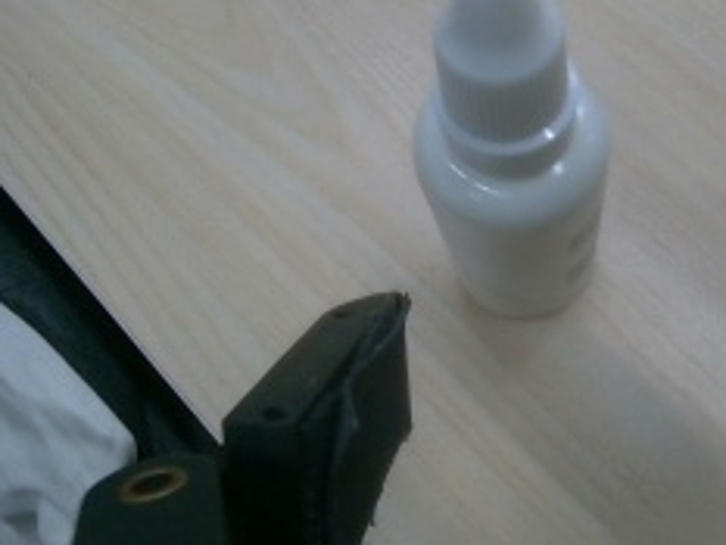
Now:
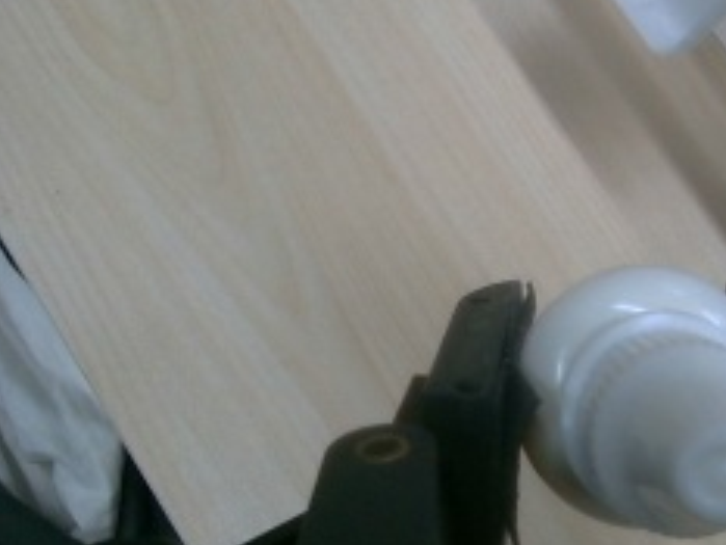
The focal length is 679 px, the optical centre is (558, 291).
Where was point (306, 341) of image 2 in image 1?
[357, 174]
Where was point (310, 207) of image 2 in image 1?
[338, 34]
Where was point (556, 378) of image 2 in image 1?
moved
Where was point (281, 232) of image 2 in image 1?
[308, 64]
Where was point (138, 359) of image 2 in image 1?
[143, 236]
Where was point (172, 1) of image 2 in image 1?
out of view
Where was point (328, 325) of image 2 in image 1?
[382, 152]
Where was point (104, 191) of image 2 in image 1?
[87, 64]
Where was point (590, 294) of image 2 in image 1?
moved
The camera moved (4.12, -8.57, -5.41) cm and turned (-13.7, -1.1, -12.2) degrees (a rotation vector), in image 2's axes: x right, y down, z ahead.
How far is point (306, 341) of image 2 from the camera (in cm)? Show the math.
Same point in image 1: (357, 174)
Lens distortion: small
Corrected for the turn = (357, 174) rotated by (13.7, 1.1, 12.2) degrees = (405, -45)
Shift in y = -45 - 341 = -386 px
Pixels from centre = -45 - 291 = -336 px
Depth = (focal length · move down - pixels from centre · move ahead) / shift = (679 · (-8.57) - (-336) · (-5.41)) / (-386) = (-5819.03 - 1817.76) / (-386) = -7636.79 / (-386) = 19.8 cm
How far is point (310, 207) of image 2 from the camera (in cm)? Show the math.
Same point in image 1: (338, 34)
Lens distortion: small
Corrected for the turn = (338, 34) rotated by (13.7, 1.1, 12.2) degrees = (408, -219)
Shift in y = -219 - 207 = -426 px
Pixels from centre = -219 - 291 = -510 px
Depth = (focal length · move down - pixels from centre · move ahead) / shift = (679 · (-8.57) - (-510) · (-5.41)) / (-426) = (-5819.03 - 2759.1) / (-426) = -8578.13 / (-426) = 20.1 cm
